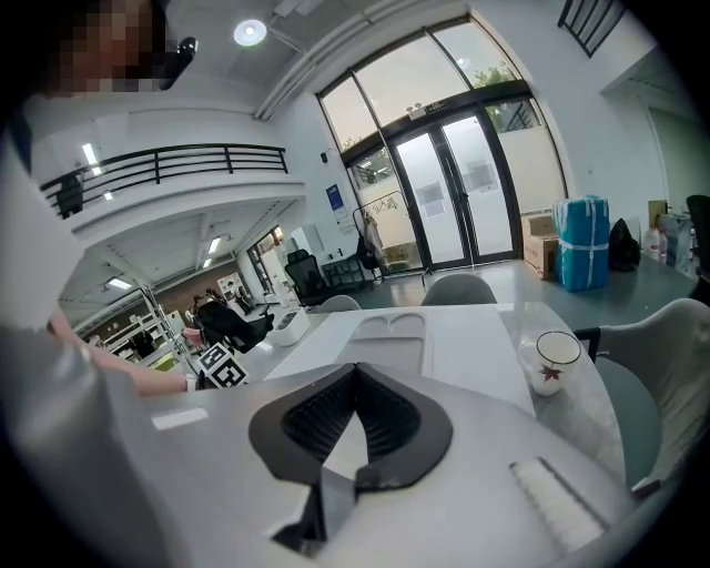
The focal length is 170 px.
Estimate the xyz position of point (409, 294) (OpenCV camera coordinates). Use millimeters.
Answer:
(739, 179, 2330)

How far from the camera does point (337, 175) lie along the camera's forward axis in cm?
273.8

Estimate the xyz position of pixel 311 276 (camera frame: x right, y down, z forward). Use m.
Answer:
(-0.722, -0.080, 2.523)

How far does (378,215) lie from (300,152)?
2198 millimetres

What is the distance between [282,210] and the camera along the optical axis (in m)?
3.79

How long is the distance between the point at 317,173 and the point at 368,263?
2.05 meters

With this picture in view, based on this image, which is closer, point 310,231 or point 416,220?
point 416,220

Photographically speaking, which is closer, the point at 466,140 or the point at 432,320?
the point at 432,320

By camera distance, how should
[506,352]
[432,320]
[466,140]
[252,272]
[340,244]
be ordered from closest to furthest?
[506,352]
[432,320]
[466,140]
[340,244]
[252,272]

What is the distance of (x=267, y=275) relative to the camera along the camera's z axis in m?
5.05

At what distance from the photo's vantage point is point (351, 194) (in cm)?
289.2

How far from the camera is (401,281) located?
2948mm

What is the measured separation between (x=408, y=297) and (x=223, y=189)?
10.707ft

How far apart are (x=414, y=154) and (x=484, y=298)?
2.69 metres

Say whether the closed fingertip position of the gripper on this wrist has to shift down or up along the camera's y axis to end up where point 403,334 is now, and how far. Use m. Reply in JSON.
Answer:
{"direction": "down", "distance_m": 0.065}

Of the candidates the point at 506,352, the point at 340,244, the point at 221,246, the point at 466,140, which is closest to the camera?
the point at 506,352

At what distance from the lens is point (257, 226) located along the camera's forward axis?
4.37 metres

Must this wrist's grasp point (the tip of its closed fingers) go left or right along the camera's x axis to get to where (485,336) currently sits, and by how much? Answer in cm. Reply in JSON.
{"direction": "right", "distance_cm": 32.1}

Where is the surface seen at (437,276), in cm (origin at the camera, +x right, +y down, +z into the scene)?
(128.0, -8.4, 255.4)

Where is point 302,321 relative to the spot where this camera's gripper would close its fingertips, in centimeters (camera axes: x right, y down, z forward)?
(-25.0, 12.8, 63.4)

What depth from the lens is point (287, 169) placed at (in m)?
3.21

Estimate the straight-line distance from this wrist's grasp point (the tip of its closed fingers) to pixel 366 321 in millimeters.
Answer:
380

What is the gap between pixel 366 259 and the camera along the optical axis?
2936mm

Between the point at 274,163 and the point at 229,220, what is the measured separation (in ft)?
5.34

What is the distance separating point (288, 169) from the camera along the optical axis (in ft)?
10.49

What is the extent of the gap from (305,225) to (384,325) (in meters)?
3.44

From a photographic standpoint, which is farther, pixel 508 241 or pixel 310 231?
pixel 310 231
